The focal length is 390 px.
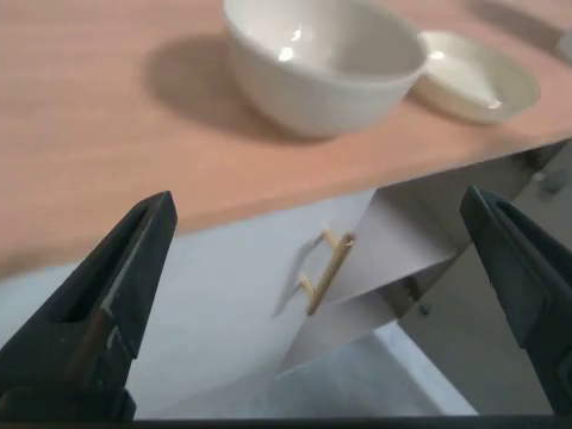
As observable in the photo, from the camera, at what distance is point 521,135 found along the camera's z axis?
396 mm

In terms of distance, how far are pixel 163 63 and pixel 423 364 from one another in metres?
1.033

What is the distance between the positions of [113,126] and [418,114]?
27.7 cm

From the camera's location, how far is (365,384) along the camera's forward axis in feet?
3.266

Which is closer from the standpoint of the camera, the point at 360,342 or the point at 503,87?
the point at 503,87

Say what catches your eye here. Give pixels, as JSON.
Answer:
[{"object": "bowl", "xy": [322, 66]}]

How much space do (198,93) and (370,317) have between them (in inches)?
32.16

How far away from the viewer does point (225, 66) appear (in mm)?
376

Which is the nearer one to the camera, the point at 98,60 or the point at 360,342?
the point at 98,60

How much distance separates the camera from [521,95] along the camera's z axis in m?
0.420

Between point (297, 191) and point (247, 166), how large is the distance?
0.040m

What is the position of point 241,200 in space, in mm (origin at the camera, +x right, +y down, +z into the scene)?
(-28, -8, 245)

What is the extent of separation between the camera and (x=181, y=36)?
408mm

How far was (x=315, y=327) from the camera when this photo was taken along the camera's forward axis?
0.932 metres

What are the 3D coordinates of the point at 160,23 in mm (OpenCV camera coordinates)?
(-136, -206, 421)

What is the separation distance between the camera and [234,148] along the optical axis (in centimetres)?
28.3

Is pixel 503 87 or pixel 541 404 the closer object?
pixel 503 87

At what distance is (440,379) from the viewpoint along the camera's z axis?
104.7cm
